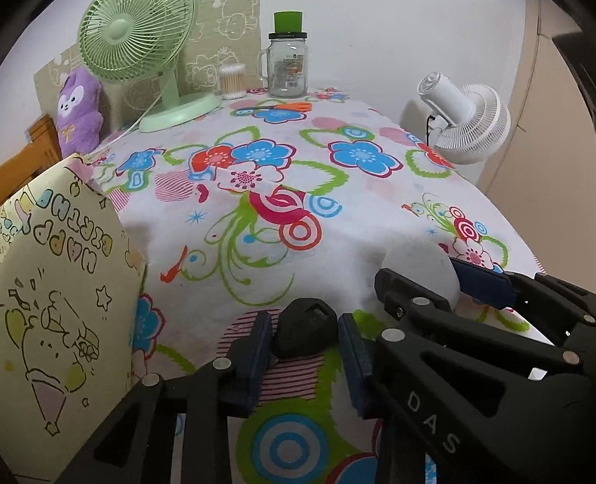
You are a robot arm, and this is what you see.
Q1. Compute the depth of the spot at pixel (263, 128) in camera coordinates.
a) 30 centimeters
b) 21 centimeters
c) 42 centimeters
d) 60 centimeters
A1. a

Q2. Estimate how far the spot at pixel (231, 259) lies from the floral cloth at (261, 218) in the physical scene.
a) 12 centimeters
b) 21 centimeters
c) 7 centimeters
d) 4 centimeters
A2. d

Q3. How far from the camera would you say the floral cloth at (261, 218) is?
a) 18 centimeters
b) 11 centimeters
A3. a

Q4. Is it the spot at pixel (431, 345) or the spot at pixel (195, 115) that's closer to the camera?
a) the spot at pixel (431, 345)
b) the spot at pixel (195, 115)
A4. a

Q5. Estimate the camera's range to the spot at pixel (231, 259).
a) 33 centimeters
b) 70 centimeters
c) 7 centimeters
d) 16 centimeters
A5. d

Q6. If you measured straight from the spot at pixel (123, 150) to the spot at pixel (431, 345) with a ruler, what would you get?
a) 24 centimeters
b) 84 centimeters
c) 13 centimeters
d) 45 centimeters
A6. d

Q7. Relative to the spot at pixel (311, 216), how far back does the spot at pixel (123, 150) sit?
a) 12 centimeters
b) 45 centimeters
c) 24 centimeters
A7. a

